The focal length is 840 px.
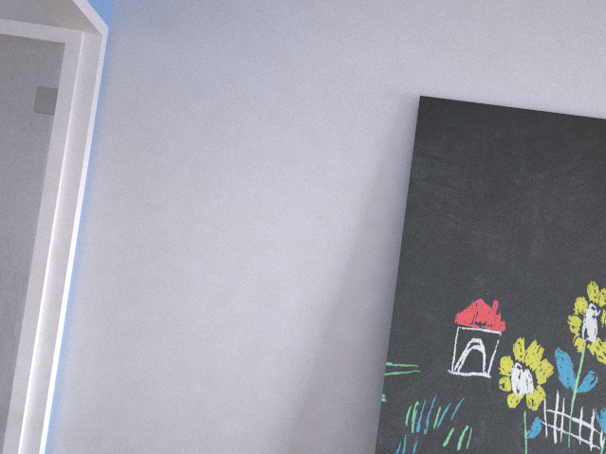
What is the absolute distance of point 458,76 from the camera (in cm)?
342

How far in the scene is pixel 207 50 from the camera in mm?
3517

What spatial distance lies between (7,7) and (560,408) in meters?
2.74

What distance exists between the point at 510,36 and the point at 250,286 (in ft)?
4.79

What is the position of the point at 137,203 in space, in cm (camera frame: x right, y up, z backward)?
(-66, 9, -345)

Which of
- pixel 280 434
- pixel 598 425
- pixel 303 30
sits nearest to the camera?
pixel 598 425

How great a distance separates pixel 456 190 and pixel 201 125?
106cm

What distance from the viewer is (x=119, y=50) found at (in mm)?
3546

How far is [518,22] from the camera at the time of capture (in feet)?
11.3

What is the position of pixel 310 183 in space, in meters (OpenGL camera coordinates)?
(0.03, 0.17, -3.41)

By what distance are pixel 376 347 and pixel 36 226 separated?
1404mm

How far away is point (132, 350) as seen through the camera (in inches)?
133

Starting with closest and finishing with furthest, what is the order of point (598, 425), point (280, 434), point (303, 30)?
point (598, 425) < point (280, 434) < point (303, 30)

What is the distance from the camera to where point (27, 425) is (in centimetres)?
326

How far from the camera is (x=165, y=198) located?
3.44 meters

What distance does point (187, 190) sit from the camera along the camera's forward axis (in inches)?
135

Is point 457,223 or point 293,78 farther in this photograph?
point 293,78

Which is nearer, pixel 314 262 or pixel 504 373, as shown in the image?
pixel 504 373

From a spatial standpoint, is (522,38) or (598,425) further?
(522,38)

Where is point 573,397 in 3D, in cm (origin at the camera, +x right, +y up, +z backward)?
(102, -64, -307)

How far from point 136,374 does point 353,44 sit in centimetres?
159

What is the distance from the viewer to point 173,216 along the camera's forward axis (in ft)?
11.3

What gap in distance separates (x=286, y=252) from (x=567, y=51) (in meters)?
1.40
